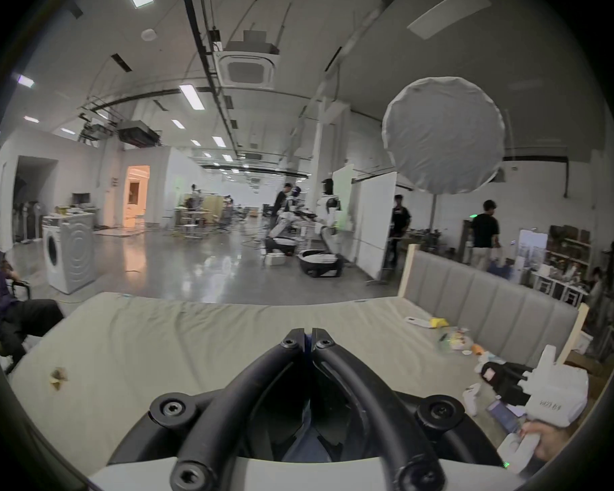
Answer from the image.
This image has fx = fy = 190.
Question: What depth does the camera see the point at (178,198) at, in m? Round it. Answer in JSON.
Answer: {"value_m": 5.9}

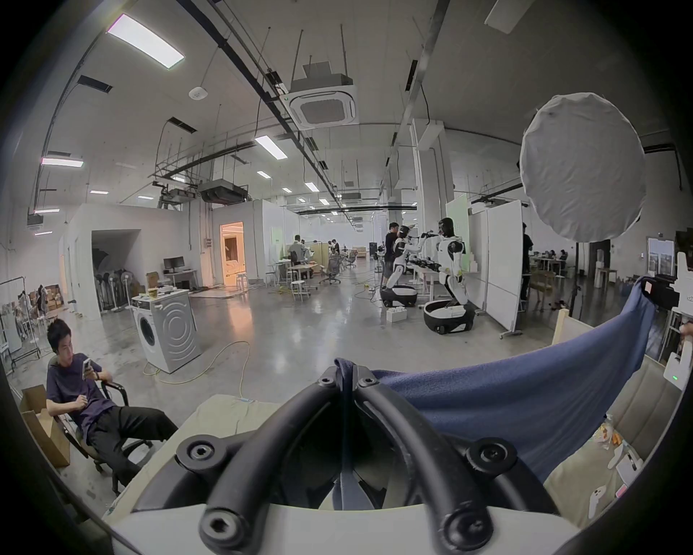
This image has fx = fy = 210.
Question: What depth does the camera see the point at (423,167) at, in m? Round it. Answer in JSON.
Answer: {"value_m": 5.2}

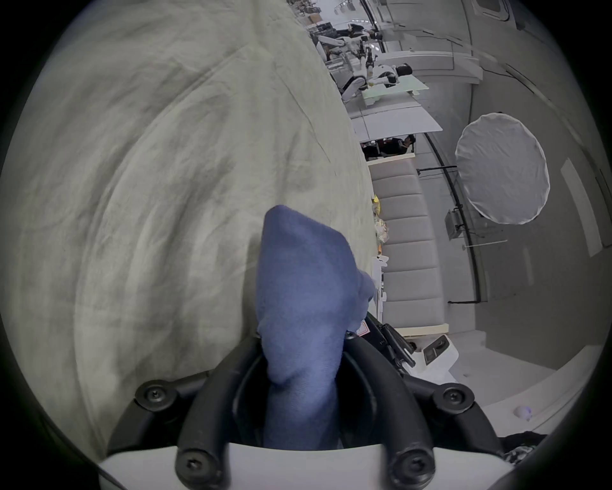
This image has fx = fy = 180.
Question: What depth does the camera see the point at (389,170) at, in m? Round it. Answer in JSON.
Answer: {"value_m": 1.1}

